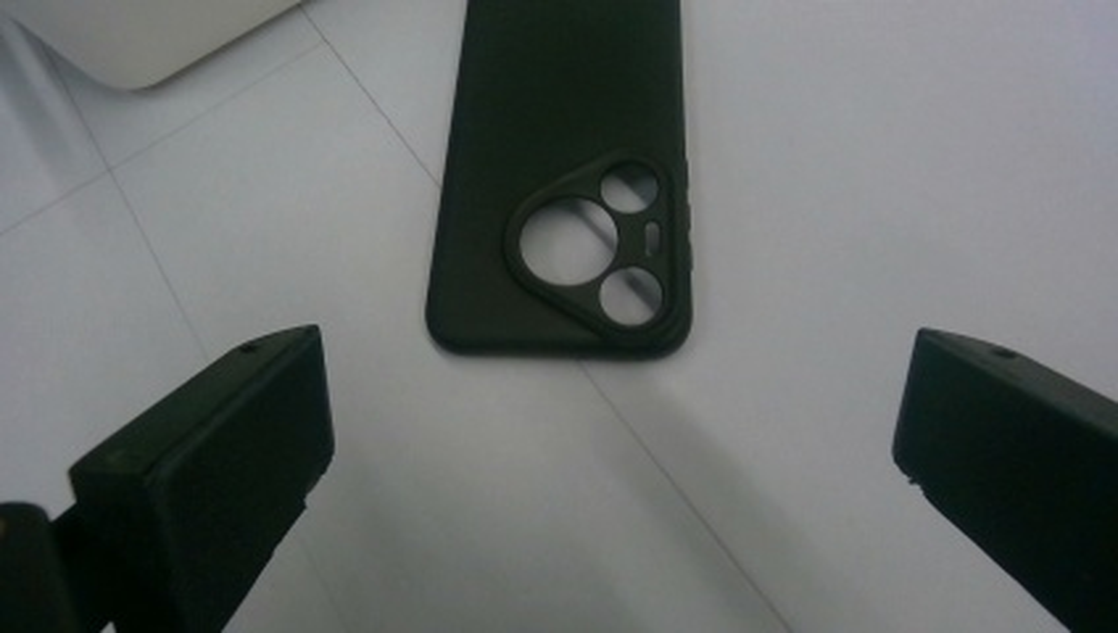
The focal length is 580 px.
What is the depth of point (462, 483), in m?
0.161
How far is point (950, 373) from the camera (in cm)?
8.1
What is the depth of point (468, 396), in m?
0.169
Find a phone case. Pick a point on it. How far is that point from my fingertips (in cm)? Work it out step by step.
Where the fingertips would meet: at (603, 349), depth ≈ 11.2 cm
Phone case: at (568, 101), depth ≈ 19.1 cm
Ahead = object depth − fingertip depth = 19.1 − 11.2 = 7.9 cm
Right of the fingertips ≈ -0.5 cm
Down from the fingertips ≈ -7.8 cm
Total distance = √(ahead² + right² + down²) = √(7.9² + (-0.5)² + (-7.8)²) = 11.1 cm
